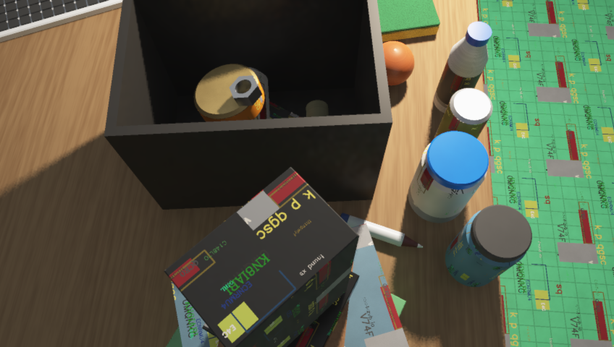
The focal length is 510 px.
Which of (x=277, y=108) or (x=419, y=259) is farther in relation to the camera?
(x=277, y=108)

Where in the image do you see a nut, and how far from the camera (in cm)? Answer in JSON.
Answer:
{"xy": [243, 85], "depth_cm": 62.3}

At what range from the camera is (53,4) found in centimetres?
87.3

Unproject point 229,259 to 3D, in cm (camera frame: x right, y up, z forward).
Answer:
(-4.5, -5.1, 30.2)

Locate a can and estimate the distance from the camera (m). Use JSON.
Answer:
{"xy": [221, 96], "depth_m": 0.634}

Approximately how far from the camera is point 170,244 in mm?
712

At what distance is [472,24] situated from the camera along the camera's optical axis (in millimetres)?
655

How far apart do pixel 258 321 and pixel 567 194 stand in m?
1.527

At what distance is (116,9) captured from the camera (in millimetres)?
889

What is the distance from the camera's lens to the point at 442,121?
68.1 centimetres

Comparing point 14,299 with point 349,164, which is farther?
point 14,299

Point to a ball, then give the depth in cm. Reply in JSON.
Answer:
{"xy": [397, 62], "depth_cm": 75.6}

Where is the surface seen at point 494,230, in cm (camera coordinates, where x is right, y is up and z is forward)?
(20.9, -6.3, 57.1)

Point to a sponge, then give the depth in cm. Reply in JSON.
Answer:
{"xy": [407, 19], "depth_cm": 83.2}

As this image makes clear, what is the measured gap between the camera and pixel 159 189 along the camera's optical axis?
0.665 m

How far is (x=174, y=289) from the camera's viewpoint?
56.3cm

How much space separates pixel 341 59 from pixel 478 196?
277 mm

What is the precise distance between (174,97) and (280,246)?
0.538m

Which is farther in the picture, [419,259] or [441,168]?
[419,259]

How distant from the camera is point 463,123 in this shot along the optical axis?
635mm

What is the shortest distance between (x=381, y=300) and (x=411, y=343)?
0.447 ft
